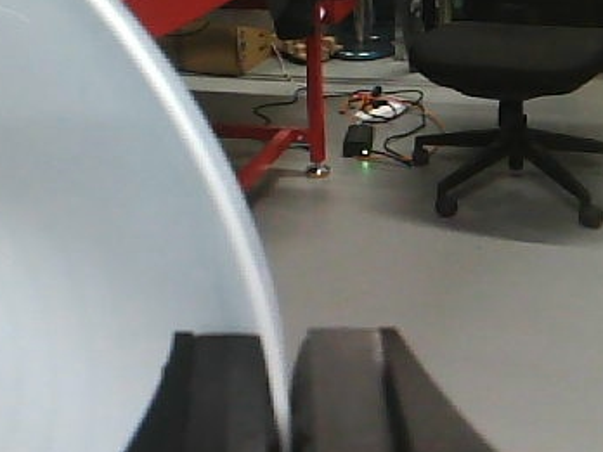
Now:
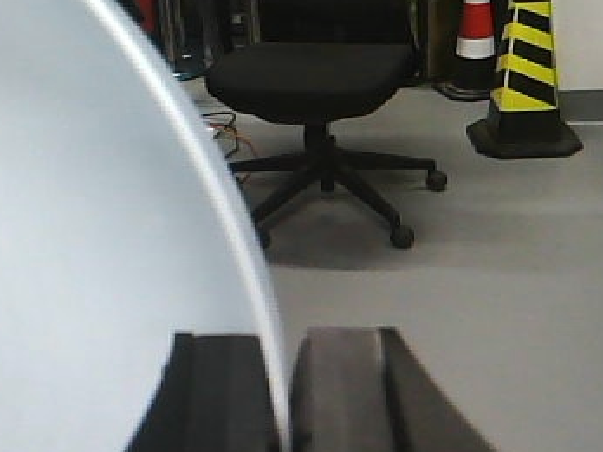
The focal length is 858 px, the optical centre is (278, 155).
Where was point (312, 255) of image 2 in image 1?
[498, 226]
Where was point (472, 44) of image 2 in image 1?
out of view
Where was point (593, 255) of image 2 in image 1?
out of view
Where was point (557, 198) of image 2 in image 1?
out of view
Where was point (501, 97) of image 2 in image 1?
out of view
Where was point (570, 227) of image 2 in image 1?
out of view
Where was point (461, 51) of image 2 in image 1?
out of view
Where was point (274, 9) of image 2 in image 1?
out of view
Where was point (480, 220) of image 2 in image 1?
out of view
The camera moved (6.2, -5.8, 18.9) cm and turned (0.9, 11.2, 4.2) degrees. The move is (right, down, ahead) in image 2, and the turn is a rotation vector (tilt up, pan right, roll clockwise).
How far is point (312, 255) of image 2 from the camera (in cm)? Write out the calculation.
In image 1: (498, 226)
Lens distortion: small
With the camera's turn undone = (498, 226) rotated by (-0.9, -11.2, -4.2) degrees = (331, 227)
Parallax in y = 227 − 255 = -28 px
Pixels from centre = 227 − 155 = 72 px
Depth = (focal length × move down − pixels from centre × move ahead) / parallax = (858 × (-5.8) − 72 × 18.9) / (-28) = (-4976.4 − 1360.8) / (-28) = -6337.2 / (-28) = 226.3 cm
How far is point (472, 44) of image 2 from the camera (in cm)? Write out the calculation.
In image 1: out of view, so can't triangulate
Depth by eye ≈ 341.1 cm
